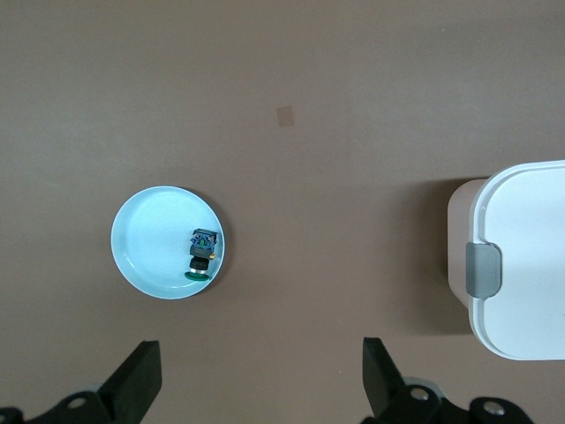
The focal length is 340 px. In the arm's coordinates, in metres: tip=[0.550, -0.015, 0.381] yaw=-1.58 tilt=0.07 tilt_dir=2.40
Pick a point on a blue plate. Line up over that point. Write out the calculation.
Blue plate: at (155, 223)
Where the gripper would land: (291, 219)
Gap right in the image ≈ -0.223 m
Gap up in the image ≈ -0.001 m
Image right, in the arm's axes = (cos(yaw), sin(yaw)) = (cos(-1.58), sin(-1.58)) = (-0.009, -1.000)
Image up, in the arm's axes = (-sin(yaw), cos(yaw)) = (1.000, -0.009)
Move = gap right × image right + gap up × image up = -0.223 × (-0.009, -1.000) + (-0.001) × (1.000, -0.009) = (0.001, 0.223) m
Target = tip + move = (0.550, -0.015) + (0.001, 0.223) = (0.551, 0.208) m
Length of the move = √(0.001² + 0.223²) = 0.223 m
Lined up to begin with (within 0.02 m)? 0.223 ≥ 0.02, so no
